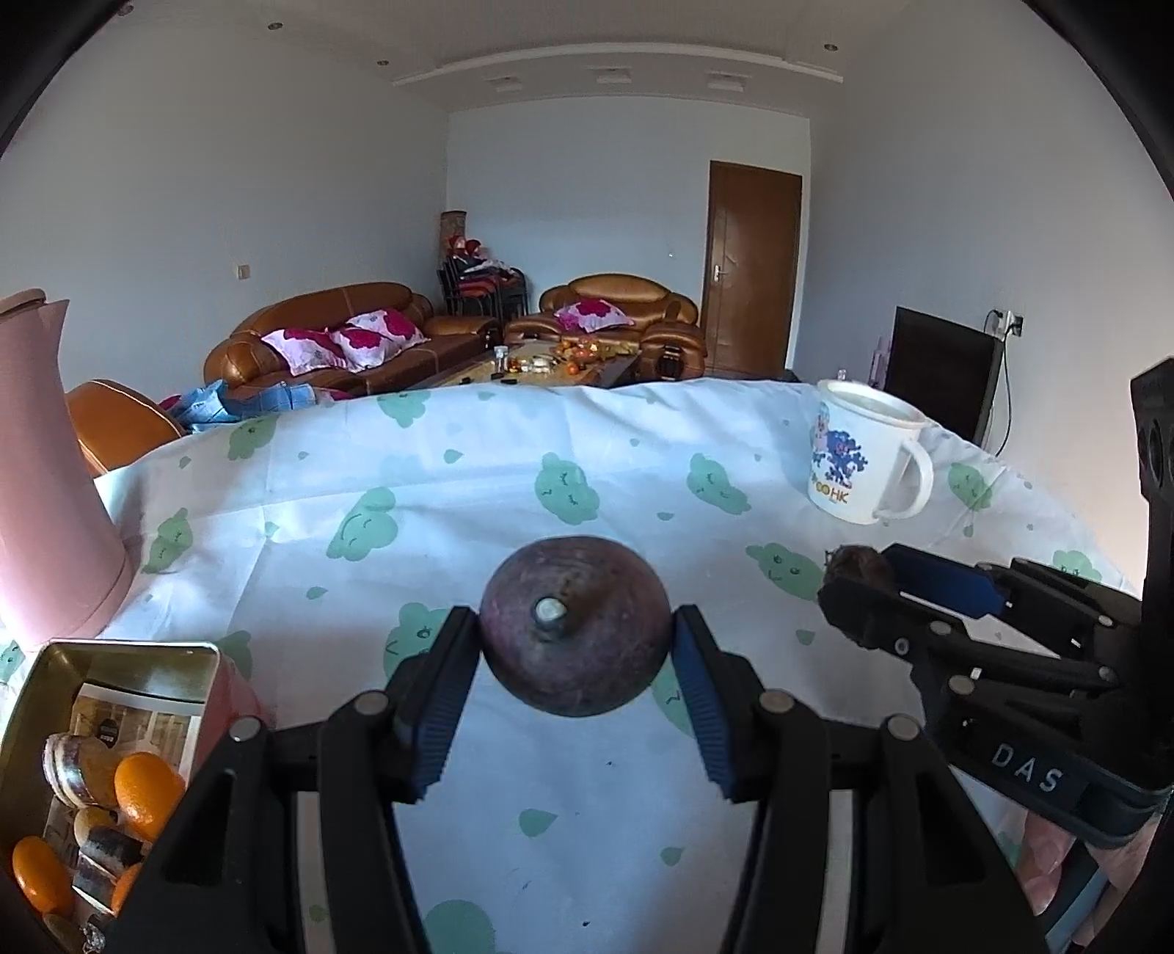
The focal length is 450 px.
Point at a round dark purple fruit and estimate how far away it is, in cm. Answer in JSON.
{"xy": [577, 617], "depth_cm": 9.8}
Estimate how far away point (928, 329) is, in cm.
122.9
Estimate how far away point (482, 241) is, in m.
3.884
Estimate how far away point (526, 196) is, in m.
3.582
